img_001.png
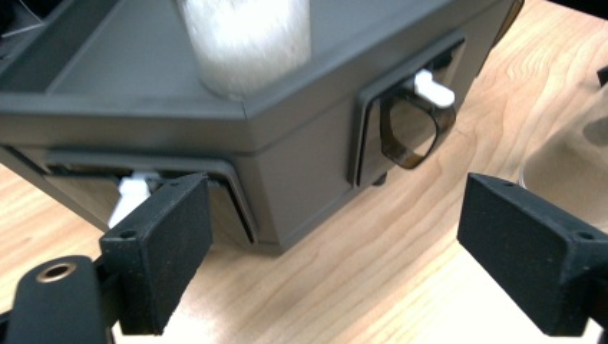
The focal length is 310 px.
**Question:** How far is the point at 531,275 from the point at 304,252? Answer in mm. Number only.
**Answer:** 183

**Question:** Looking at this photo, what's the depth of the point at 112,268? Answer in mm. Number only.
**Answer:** 63

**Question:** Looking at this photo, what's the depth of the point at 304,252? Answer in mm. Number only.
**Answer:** 242

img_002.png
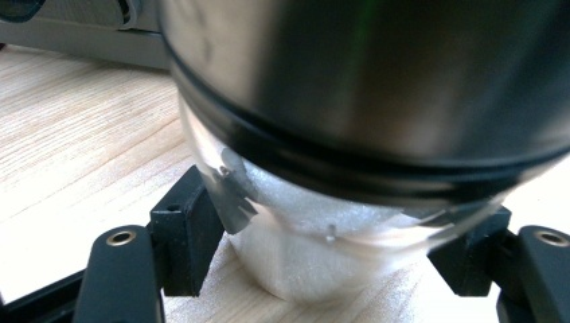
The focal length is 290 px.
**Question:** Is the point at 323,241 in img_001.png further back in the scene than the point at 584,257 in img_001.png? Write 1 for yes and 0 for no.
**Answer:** 1

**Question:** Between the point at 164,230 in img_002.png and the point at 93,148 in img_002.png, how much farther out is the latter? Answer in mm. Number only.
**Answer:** 66

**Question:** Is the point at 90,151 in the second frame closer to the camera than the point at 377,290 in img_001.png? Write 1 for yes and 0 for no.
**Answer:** 1

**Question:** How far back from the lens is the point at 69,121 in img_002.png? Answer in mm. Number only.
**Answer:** 141

